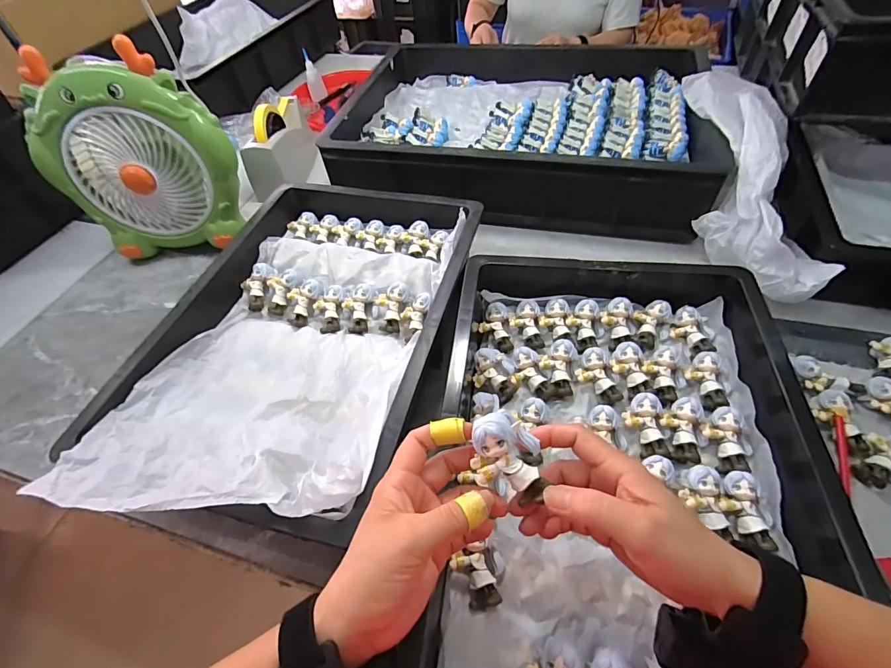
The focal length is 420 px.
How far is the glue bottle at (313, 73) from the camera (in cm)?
99.4
